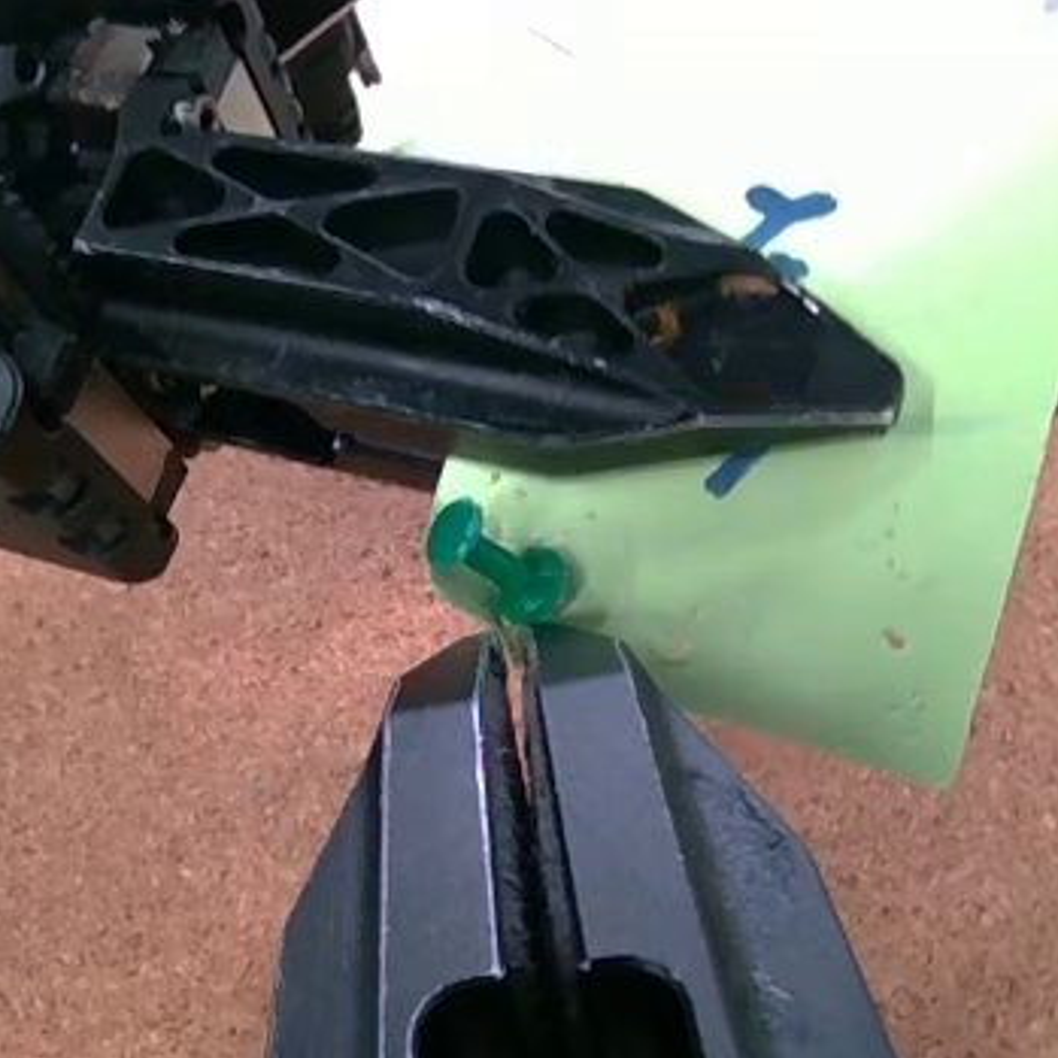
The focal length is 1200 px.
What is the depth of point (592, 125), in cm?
12.4
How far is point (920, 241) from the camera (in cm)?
11.5
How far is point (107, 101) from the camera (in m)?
0.12
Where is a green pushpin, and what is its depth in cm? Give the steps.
Pixel: (535, 580)
Endpoints: (432, 528), (566, 606)
Size in pixels = √((566 - 432)² + (606 - 528)²) = 155 px
Real size ≈ 1.5 cm
Distance from the camera = focal length × real size / size in pixels = 1200 × 1.5 / 155 = 11.6 cm
